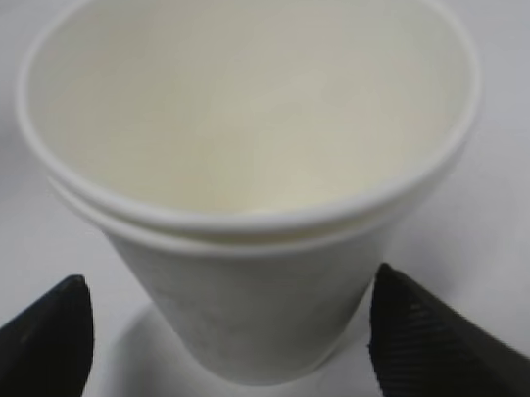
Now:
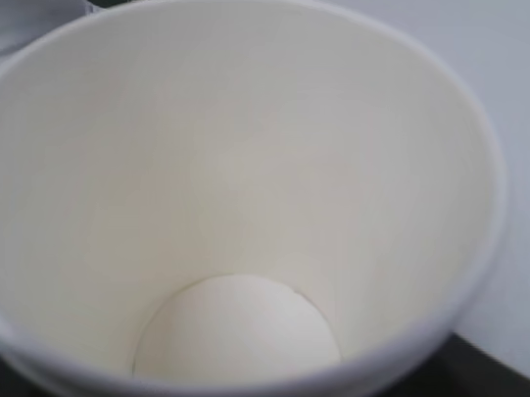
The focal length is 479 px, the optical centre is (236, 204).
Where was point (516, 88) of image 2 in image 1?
[515, 30]
